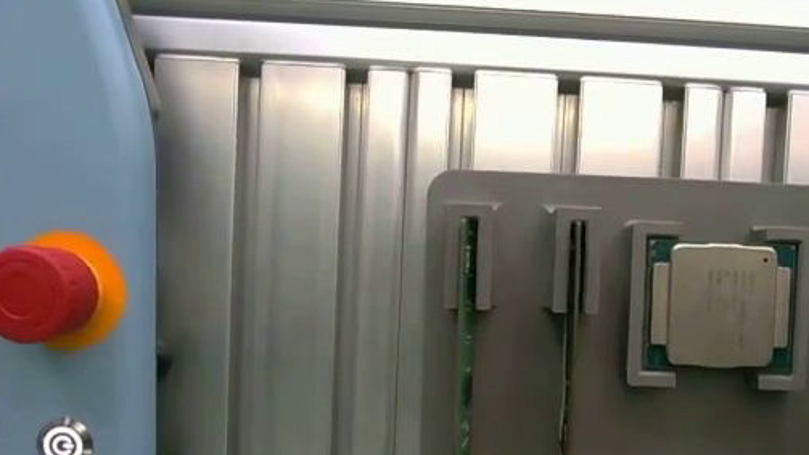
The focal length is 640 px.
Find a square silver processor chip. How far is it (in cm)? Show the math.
Location: (721, 283)
Edges: (720, 367), (724, 245)
Size in the image = √((724 - 720)² + (367 - 245)²) = 122 px
True size ≈ 4.3 cm
Distance from the camera = focal length × true size / size in the image = 640 × 4.3 / 122 = 22.6 cm
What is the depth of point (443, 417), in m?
0.236
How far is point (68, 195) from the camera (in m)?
0.196
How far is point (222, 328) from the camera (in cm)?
23.8
